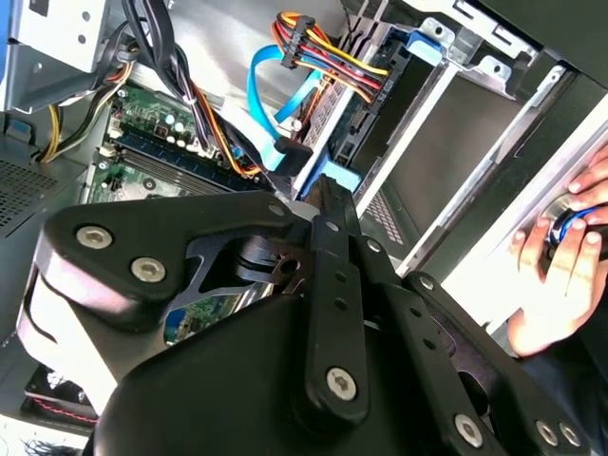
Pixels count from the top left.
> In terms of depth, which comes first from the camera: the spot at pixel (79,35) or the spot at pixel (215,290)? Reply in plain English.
The spot at pixel (215,290), by the look of it.
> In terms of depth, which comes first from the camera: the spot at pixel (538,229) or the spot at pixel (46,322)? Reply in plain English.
The spot at pixel (46,322), by the look of it.
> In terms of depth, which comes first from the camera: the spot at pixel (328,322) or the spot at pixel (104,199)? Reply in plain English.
The spot at pixel (328,322), by the look of it.
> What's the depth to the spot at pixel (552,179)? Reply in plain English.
Maybe 39 cm.
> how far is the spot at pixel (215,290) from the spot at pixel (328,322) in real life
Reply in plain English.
Straight line: 4 cm.
